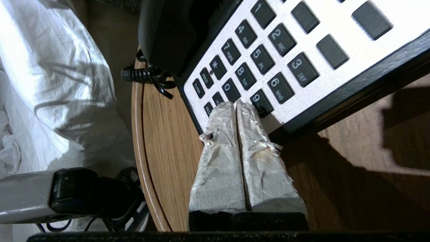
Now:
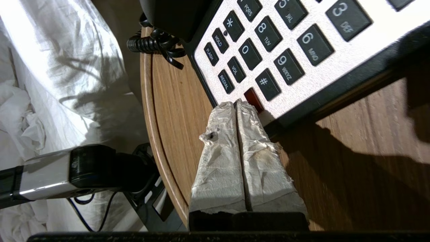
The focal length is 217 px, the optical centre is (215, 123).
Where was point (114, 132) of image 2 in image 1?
[97, 156]
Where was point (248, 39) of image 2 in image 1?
[230, 78]
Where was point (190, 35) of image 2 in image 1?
[181, 70]
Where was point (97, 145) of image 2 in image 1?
[80, 169]
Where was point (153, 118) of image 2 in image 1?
[141, 142]
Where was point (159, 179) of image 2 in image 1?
[142, 205]
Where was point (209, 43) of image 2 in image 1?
[197, 79]
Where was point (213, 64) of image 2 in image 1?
[199, 97]
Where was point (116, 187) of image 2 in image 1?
[95, 213]
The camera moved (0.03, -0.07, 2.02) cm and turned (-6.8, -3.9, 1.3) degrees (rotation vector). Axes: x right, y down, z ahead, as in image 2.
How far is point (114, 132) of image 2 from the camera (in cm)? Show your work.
Match in image 1: (97, 156)
Lens distortion: small
With the camera's turn undone = (97, 156) rotated by (6.8, 3.9, -1.3) degrees = (117, 132)
Disparity in x = 117 - 114 = 3 px, too small to triangulate
Estimated depth ≈ 52.3 cm
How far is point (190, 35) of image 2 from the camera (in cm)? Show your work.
Match in image 1: (181, 70)
Lens distortion: small
With the camera's turn undone = (181, 70) rotated by (6.8, 3.9, -1.3) degrees = (194, 43)
Disparity in y = 43 - 35 = 8 px, too small to triangulate
Estimated depth ≈ 14.9 cm
